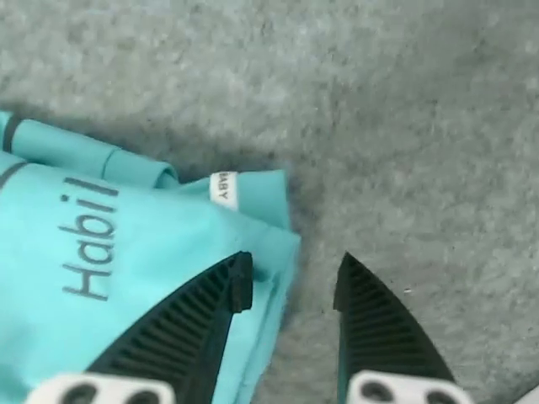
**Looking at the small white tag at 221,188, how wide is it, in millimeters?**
About 10 millimeters across.

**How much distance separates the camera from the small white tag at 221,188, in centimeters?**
The depth is 14.2 centimeters.

